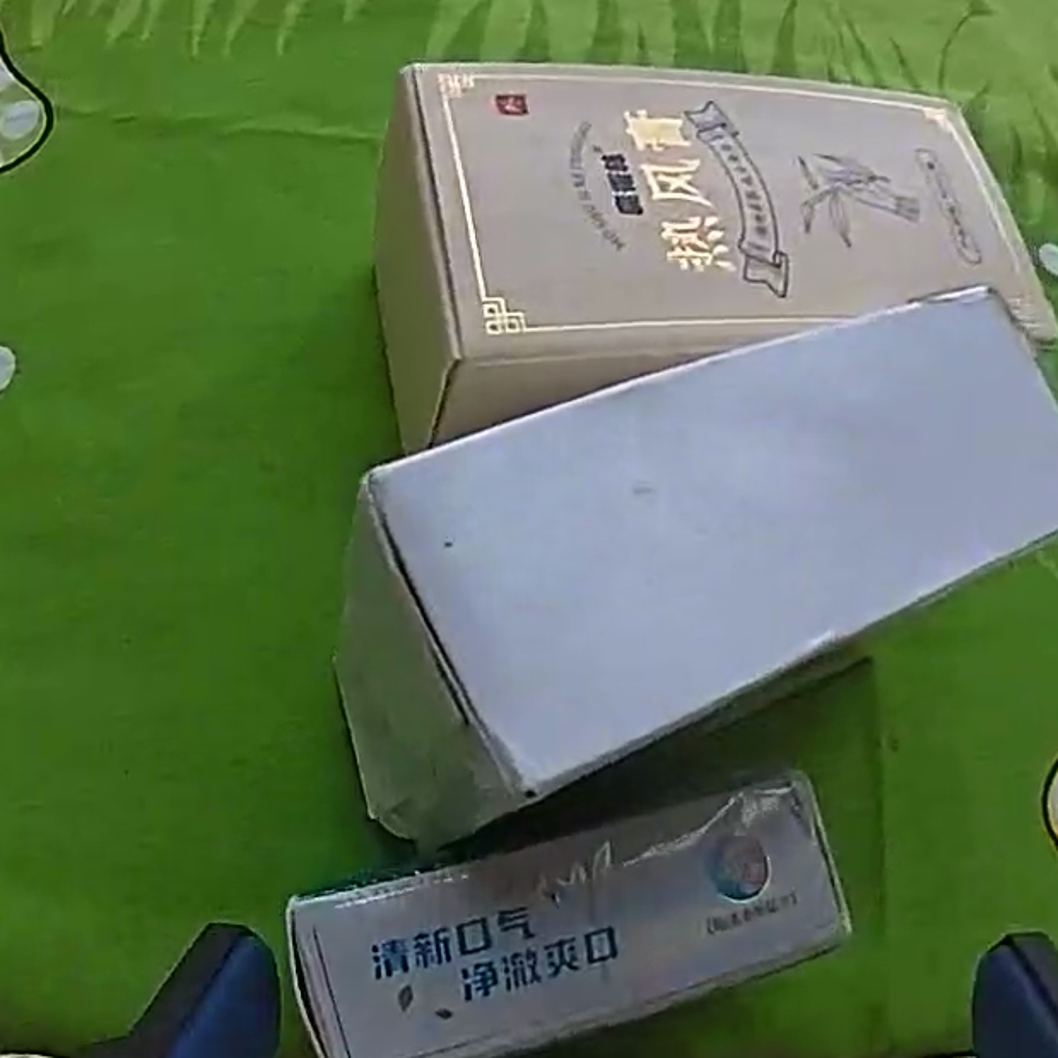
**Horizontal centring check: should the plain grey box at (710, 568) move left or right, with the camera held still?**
Left.

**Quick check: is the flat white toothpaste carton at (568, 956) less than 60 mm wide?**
Yes.

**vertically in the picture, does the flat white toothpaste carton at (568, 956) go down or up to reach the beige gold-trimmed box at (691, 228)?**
Up.

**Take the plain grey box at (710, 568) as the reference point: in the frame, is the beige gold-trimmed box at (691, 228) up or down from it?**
Up.

